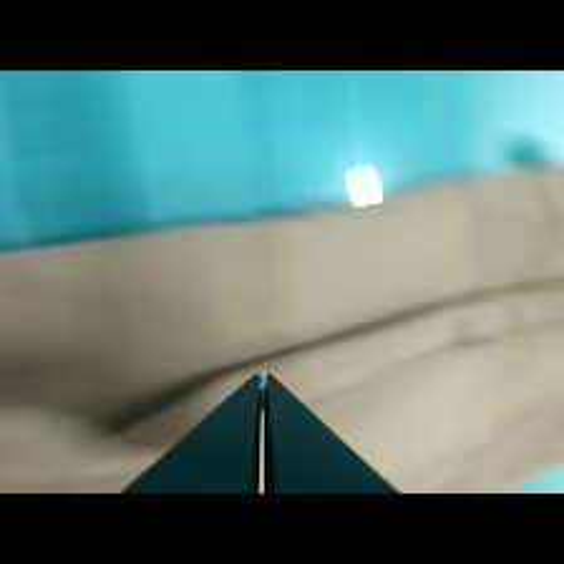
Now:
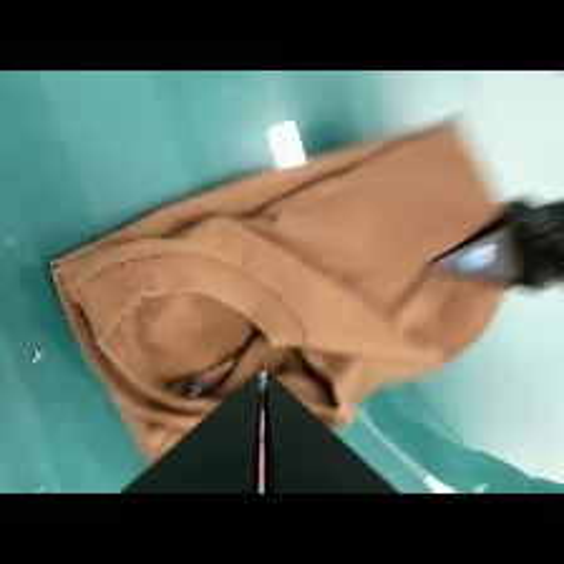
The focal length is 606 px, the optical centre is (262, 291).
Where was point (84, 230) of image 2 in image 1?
out of view
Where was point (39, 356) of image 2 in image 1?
out of view
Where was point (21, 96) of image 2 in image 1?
out of view
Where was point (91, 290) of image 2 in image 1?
out of view
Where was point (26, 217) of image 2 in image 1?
out of view
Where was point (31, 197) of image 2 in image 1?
out of view
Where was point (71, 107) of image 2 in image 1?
out of view
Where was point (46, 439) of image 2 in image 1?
out of view
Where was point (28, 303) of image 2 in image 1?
out of view
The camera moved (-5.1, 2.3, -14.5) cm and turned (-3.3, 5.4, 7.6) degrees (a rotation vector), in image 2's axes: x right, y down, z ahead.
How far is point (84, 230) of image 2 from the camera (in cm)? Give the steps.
Match in image 1: out of view, so can't triangulate
Depth by eye ≈ 34.2 cm
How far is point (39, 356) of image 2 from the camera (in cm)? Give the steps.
Match in image 1: out of view, so can't triangulate
Depth by eye ≈ 33.0 cm
